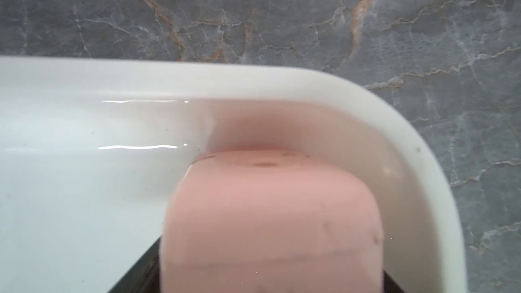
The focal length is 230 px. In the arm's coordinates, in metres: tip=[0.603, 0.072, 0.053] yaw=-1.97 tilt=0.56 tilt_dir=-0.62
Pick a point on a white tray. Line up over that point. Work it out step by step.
White tray: pixel (68, 148)
Where the gripper would land: (249, 215)
Offset right in the picture ~ -0.089 m
Offset up in the picture ~ 0.036 m
Picture right, in the arm's axes = (cos(yaw), sin(yaw)) = (cos(-1.97), sin(-1.97)) = (-0.389, -0.921)
Picture up, in the arm's axes = (-sin(yaw), cos(yaw)) = (0.921, -0.389)
Move = offset right * picture right + offset up * picture up = -0.089 * (-0.389, -0.921) + 0.036 * (0.921, -0.389) = (0.068, 0.068) m
Target = tip + move = (0.603, 0.072) + (0.068, 0.068) = (0.671, 0.140) m
Distance to move = sqrt(0.068**2 + 0.068**2) = 0.096 m
Lined up before the move (within 0.02 m)? 0.096 >= 0.02, so no
